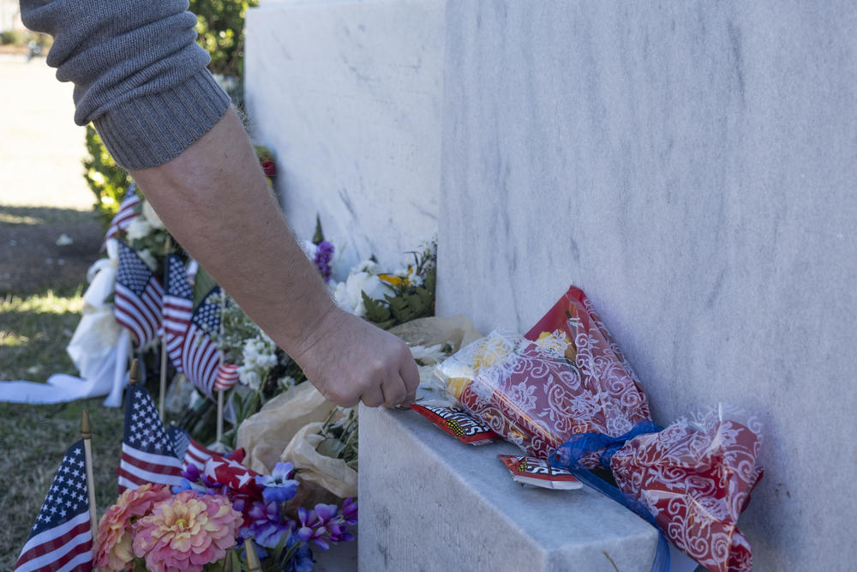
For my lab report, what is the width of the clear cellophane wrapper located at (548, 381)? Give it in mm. 160
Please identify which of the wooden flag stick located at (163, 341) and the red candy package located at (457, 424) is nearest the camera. red candy package
